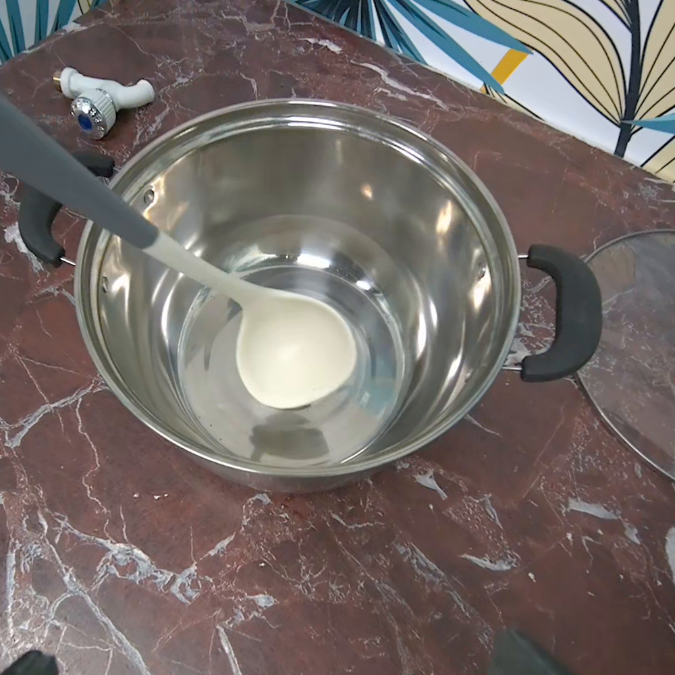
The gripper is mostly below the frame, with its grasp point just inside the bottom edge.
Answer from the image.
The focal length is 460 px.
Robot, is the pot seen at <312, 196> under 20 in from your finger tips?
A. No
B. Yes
B
